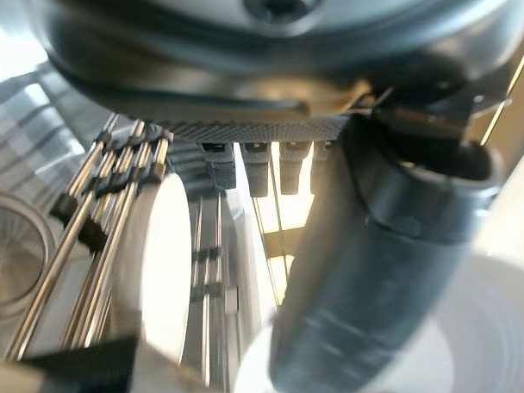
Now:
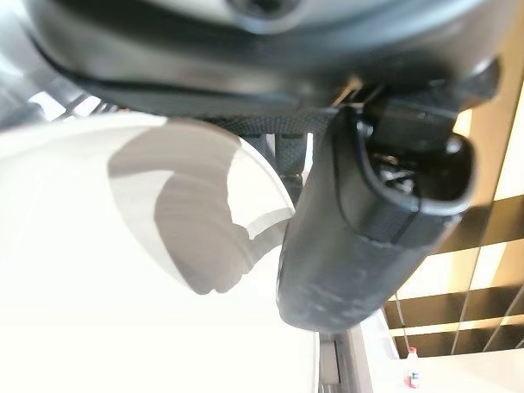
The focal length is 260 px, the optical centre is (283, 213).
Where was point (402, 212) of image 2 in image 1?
on the gripper
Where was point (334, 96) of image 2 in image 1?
on the gripper
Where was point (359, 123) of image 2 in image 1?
moved
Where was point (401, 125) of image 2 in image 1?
on the gripper
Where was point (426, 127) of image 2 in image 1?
on the gripper
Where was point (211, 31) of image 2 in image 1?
on the gripper
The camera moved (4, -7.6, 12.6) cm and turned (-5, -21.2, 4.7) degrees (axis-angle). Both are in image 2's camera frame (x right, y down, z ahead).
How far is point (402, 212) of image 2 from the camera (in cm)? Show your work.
Same point in image 1: it moves with the camera, so can't triangulate
Estimated depth ≈ 4.9 cm
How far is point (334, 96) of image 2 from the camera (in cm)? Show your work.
Same point in image 1: it moves with the camera, so can't triangulate
Estimated depth ≈ 5.6 cm
